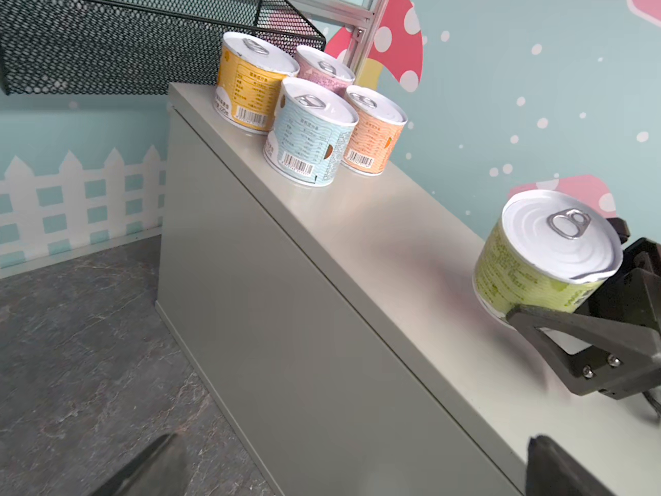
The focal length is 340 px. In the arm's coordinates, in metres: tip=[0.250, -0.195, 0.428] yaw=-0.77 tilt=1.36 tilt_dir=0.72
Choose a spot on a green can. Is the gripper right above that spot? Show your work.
Green can: at (541, 261)
Going straight down, the gripper lands: below the image
Gap right in the image ≈ 0.121 m
Gap up in the image ≈ 0.120 m
Image right, in the arm's axes = (cos(yaw), sin(yaw)) = (cos(-0.77), sin(-0.77)) = (0.718, -0.696)
Image up, in the arm's axes = (-sin(yaw), cos(yaw)) = (0.696, 0.718)
Move = gap right · image right + gap up · image up = 0.121 · (0.718, -0.696) + 0.120 · (0.696, 0.718) = (0.170, 0.002) m
Target = tip + move = (0.250, -0.195) + (0.170, 0.002) = (0.420, -0.193) m
Distance to move = √(0.170² + 0.002²) = 0.170 m
Lined up (within 0.02 m)? 0.170 ≥ 0.02, so no
